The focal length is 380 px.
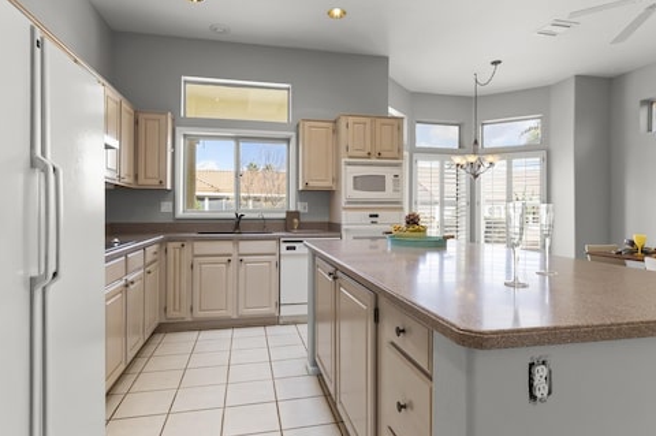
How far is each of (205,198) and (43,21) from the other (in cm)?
225

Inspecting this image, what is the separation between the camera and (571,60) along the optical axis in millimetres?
5047

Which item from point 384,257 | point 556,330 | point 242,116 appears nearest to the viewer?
point 556,330

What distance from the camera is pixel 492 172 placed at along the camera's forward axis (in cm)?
651

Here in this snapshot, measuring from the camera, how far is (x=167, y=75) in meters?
4.26

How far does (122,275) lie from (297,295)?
71.6 inches

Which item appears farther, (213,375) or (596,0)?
(596,0)

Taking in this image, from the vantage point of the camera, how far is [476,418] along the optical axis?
826mm

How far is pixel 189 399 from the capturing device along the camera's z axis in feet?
7.81

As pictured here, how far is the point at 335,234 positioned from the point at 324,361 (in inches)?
77.6

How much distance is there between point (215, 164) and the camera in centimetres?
456

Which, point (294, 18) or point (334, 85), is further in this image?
point (334, 85)

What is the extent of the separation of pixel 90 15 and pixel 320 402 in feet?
12.8

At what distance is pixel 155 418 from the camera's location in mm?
2163

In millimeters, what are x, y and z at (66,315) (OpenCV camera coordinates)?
(-900, 333, 1325)

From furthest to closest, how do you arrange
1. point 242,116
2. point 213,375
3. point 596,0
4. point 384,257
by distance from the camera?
point 242,116 → point 596,0 → point 213,375 → point 384,257

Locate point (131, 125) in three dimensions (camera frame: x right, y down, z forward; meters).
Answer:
(-1.92, -0.91, 3.74)

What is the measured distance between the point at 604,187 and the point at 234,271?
18.3ft

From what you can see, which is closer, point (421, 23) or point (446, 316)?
point (446, 316)

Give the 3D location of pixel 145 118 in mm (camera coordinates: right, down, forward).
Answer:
(-1863, -1022, 3906)

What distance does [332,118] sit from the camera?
4738 millimetres

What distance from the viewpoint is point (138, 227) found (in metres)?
4.20

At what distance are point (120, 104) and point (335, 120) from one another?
7.24 feet
